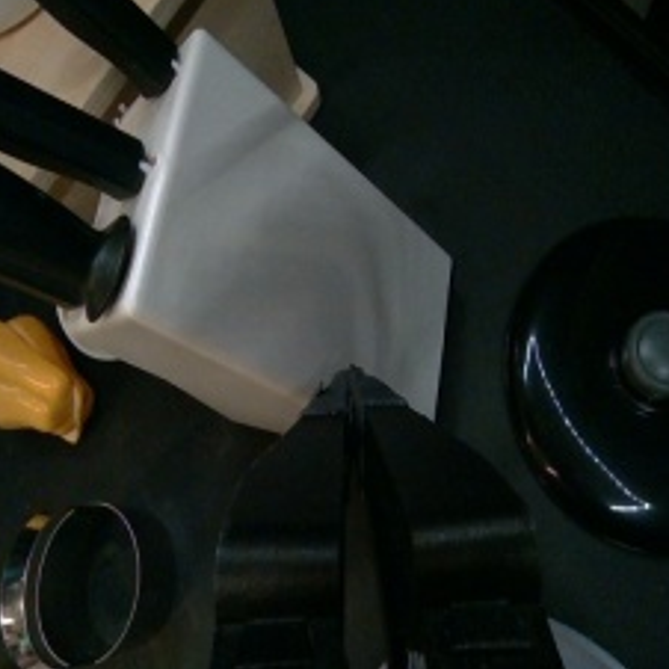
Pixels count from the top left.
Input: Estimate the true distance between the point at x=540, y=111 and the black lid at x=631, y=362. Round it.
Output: approximately 12cm
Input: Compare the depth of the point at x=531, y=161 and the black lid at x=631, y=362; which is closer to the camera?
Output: the black lid at x=631, y=362
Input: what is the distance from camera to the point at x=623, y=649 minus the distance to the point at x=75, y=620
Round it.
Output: approximately -5cm
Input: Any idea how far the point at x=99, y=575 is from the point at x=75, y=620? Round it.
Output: approximately 2cm
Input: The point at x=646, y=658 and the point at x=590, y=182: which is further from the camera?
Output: the point at x=590, y=182
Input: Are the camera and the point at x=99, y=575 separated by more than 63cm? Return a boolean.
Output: false
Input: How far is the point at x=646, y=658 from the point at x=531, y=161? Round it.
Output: approximately 19cm
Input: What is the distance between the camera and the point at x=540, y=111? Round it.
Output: approximately 27cm
